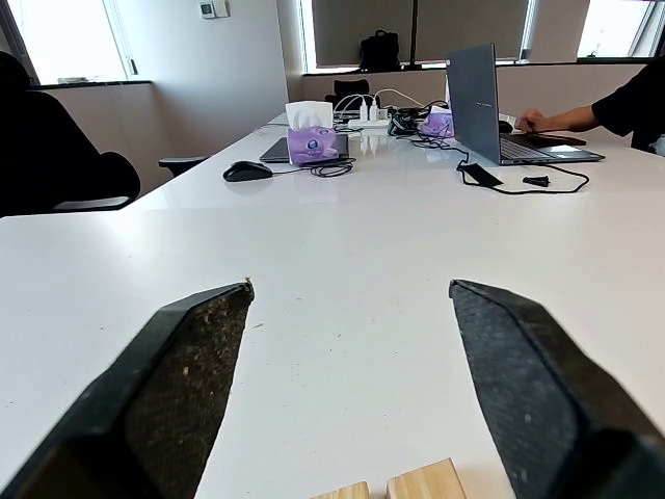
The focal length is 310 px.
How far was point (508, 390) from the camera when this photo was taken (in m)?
0.067

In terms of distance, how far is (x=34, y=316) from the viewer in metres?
0.323

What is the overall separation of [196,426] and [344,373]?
0.190 m

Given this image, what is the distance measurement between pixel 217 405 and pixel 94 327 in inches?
12.30

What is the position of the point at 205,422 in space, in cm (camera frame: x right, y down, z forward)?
(-3.1, 3.4, 7.1)

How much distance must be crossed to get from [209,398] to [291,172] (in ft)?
2.589

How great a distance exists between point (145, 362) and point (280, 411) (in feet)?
0.605

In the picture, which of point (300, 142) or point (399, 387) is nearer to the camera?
point (399, 387)

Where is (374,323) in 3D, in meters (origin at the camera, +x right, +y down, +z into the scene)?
(0.032, 0.052, 0.298)

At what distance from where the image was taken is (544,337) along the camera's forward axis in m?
0.061

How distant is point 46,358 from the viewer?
0.273 m

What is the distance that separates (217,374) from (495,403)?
0.066m

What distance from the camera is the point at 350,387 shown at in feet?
0.778

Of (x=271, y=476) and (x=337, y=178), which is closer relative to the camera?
(x=271, y=476)

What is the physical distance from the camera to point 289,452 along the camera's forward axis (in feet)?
0.646

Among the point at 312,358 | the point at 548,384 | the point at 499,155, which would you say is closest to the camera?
the point at 548,384

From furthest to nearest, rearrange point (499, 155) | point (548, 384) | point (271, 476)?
1. point (499, 155)
2. point (271, 476)
3. point (548, 384)

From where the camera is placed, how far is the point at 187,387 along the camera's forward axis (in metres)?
0.065

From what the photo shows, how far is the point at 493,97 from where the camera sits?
60.9cm

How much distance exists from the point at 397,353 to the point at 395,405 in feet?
0.161

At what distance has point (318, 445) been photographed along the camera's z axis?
0.200m

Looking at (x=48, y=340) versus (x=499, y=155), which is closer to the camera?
(x=48, y=340)

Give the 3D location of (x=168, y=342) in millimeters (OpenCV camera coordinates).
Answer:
(-33, 14, 61)
